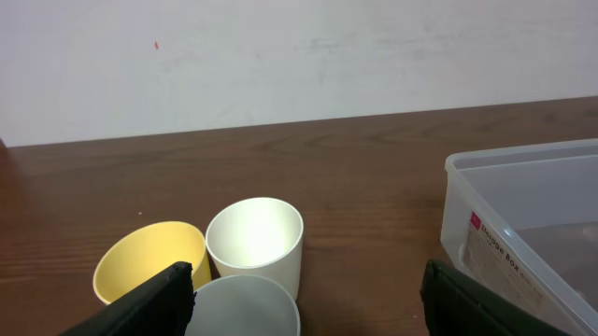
**Question:** Which way, and how far, should the hand shift sideways to be centered on the grey cup at pixel (245, 306)? Use m. Answer in a sentence.
**Answer:** The lateral shift required before the jaws line up with the grey cup at pixel (245, 306) is 0.039 m to the left.

**Question:** Teleop check — nudging the hand 0.2 m forward, would it still be short of the grey cup at pixel (245, 306)?
**Answer:** nope

**Question:** In the robot's wrist image, does the tool tip move up or down to aim at the grey cup at pixel (245, 306)? Answer in a sentence.
**Answer:** In the wrist camera image, pointing straight at the grey cup at pixel (245, 306) requires the gripper to move down.

